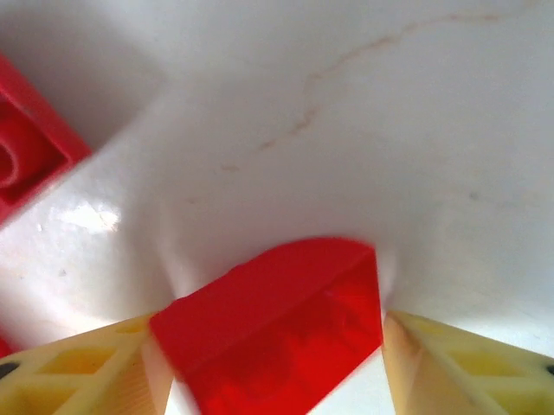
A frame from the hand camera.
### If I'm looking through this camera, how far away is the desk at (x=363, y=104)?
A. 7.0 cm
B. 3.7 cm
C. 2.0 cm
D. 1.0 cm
A.

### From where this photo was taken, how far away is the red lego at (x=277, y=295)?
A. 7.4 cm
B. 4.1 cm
A.

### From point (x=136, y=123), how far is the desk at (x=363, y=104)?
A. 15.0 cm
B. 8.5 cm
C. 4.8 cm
C.

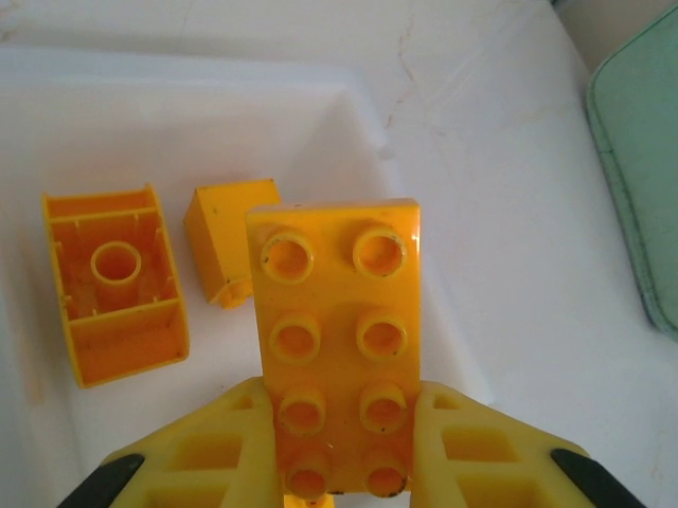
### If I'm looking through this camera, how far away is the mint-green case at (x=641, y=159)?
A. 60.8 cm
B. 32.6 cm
B.

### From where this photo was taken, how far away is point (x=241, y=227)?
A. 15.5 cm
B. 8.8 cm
A.

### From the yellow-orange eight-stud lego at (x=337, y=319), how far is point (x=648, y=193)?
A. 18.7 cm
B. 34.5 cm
B.

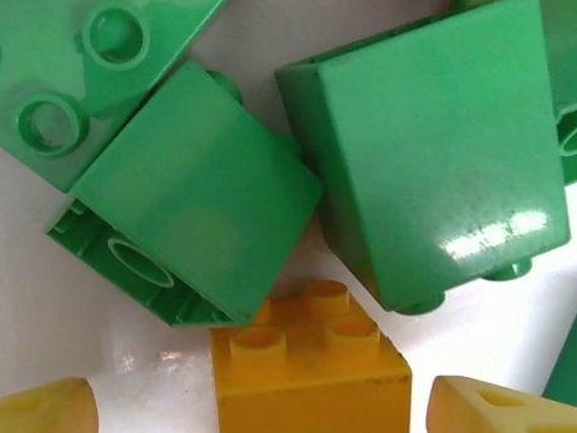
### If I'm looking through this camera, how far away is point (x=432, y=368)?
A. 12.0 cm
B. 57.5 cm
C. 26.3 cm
A.

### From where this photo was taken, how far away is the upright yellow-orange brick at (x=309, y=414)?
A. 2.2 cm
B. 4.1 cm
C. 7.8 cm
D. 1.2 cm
C.

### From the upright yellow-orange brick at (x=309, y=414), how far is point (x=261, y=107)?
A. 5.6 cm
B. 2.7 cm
A.

